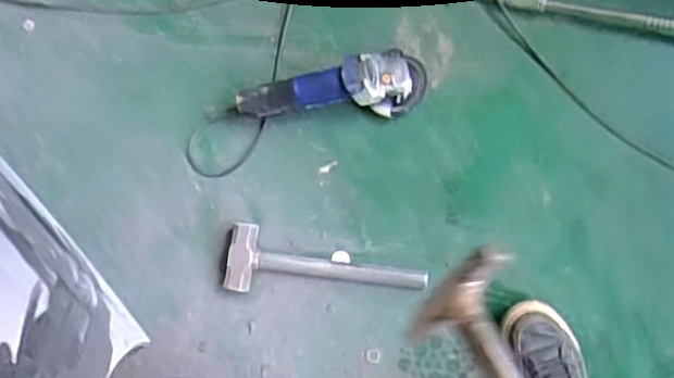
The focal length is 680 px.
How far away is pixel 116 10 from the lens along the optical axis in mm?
1184

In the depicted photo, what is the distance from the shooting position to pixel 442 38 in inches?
42.02

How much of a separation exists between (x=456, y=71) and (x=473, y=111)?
2.70 inches

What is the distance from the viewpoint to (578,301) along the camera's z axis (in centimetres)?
104.6

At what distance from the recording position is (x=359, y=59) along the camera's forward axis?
3.272 feet

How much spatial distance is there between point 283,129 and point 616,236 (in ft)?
1.78

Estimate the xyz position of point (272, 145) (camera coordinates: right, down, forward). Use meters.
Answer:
(-0.106, -0.072, 1.118)

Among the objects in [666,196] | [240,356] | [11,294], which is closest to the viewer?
[11,294]

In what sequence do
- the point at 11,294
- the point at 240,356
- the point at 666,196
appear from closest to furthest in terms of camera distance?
the point at 11,294
the point at 666,196
the point at 240,356

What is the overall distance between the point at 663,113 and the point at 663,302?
282 mm

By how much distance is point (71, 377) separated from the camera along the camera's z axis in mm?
602

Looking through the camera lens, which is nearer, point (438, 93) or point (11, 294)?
point (11, 294)

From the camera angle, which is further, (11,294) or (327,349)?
(327,349)

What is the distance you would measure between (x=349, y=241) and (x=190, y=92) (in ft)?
1.20

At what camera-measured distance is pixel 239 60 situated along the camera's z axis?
3.716 feet

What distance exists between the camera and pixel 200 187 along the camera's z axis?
114.1cm

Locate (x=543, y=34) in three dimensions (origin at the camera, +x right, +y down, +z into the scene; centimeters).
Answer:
(31.3, -23.5, 103.7)

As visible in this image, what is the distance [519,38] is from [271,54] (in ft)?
1.29

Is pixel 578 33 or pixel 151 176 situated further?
pixel 151 176

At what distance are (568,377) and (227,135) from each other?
2.105 ft

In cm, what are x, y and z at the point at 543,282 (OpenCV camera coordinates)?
(31.9, 14.6, 105.8)

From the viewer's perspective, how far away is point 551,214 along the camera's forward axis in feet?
3.44

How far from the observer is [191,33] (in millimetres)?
1150
